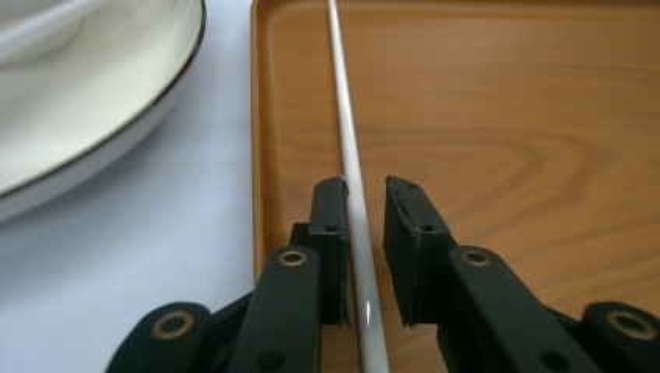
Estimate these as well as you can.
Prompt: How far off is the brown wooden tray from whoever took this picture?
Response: approximately 15.6 cm

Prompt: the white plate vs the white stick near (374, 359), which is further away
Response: the white plate

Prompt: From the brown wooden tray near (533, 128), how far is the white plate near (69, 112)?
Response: approximately 19.6 cm

